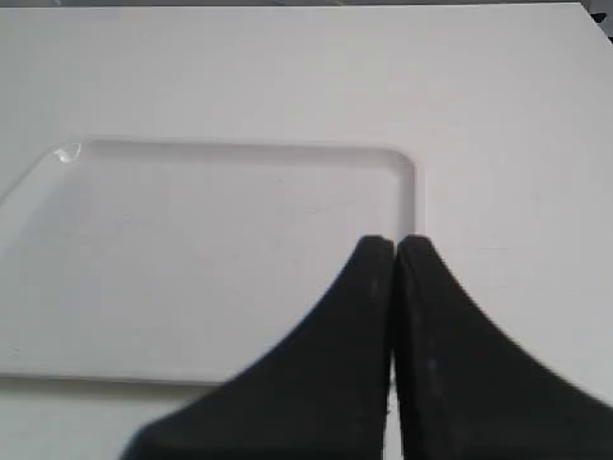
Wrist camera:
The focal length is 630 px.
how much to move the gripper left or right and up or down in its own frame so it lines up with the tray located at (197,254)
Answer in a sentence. Shift 10.7cm to the left and 11.5cm down.
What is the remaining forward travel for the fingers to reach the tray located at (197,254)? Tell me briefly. Looks like 21.5cm.
